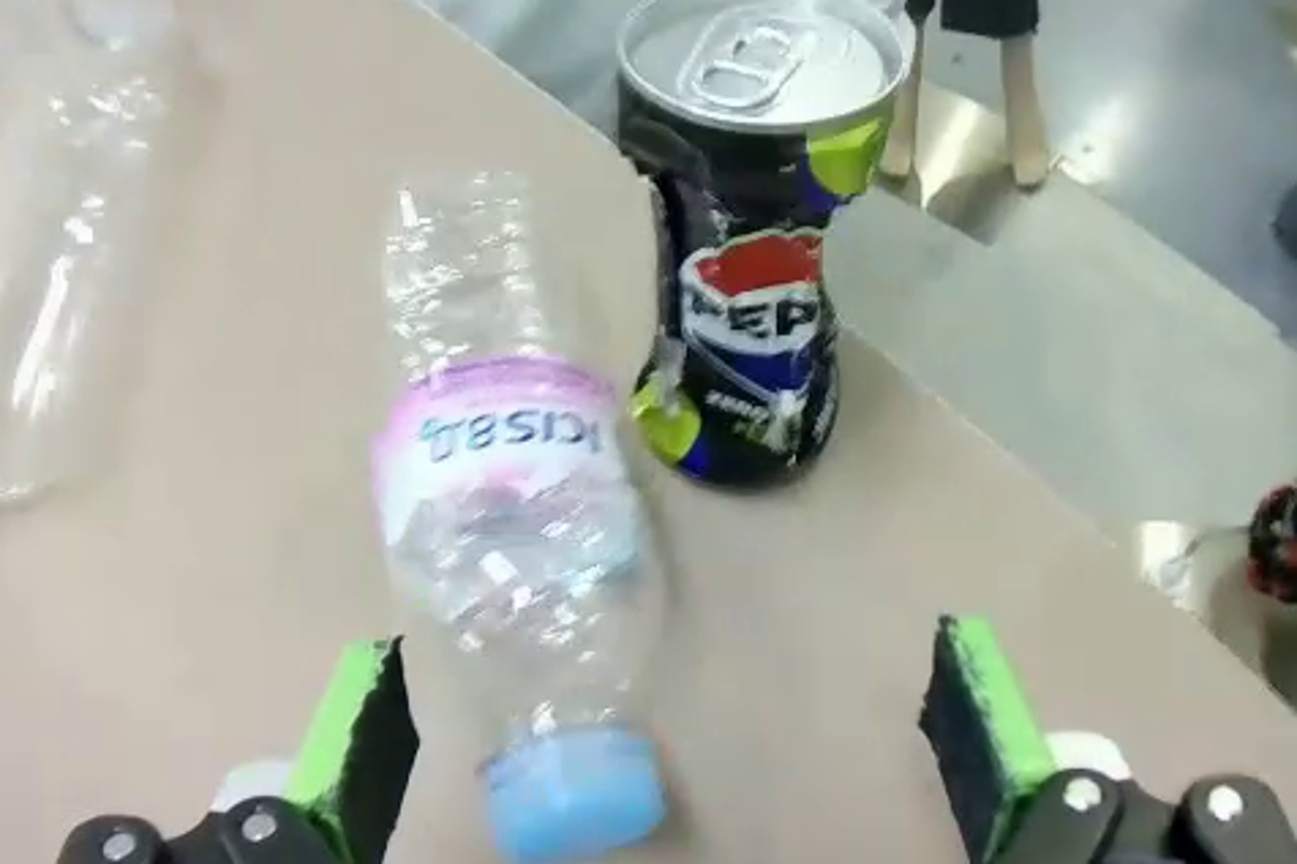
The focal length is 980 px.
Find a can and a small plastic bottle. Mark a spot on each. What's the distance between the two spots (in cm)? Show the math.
Can: pixel (761, 80), depth ≈ 16.8 cm
Small plastic bottle: pixel (505, 497), depth ≈ 18.6 cm
Difference across the image ≈ 8.9 cm
Depth difference = 18.6 − 16.8 = 1.8 cm
Total distance = √(difference across the image² + depth difference²) = √(8.9² + 1.8²) = 9.1 cm
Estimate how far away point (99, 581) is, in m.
0.23
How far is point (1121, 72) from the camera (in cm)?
168.6
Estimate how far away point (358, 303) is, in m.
0.28
